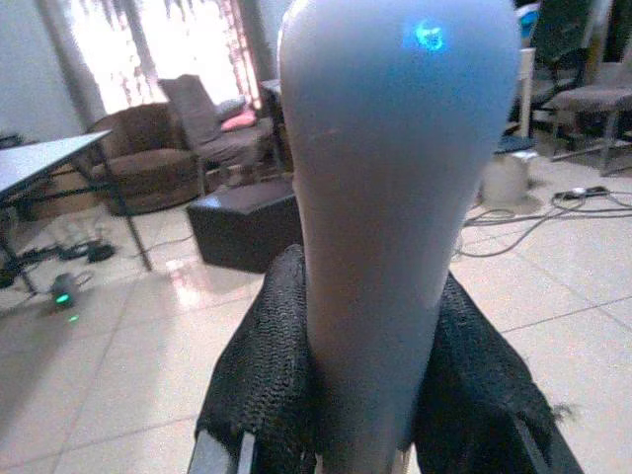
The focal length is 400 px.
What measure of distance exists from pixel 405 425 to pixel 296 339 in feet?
0.084

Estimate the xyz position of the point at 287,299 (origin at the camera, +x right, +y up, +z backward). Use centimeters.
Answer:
(-0.5, -1.0, -6.9)

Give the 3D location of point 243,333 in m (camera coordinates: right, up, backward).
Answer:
(-0.014, -0.017, -0.073)

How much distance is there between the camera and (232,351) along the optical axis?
0.221 feet

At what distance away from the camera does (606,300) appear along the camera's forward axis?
46.70 inches

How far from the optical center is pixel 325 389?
63 mm

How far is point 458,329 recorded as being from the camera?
0.217 feet

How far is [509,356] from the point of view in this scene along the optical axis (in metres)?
0.067

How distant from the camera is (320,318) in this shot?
0.060 meters

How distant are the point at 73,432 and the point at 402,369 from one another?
1.293 meters

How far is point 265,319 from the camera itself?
2.65 inches

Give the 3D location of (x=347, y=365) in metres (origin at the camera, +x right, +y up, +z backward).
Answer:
(0.004, -0.019, -0.060)

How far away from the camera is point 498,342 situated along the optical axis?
0.071 meters

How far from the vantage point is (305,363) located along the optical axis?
64 mm

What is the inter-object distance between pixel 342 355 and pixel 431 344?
15 millimetres
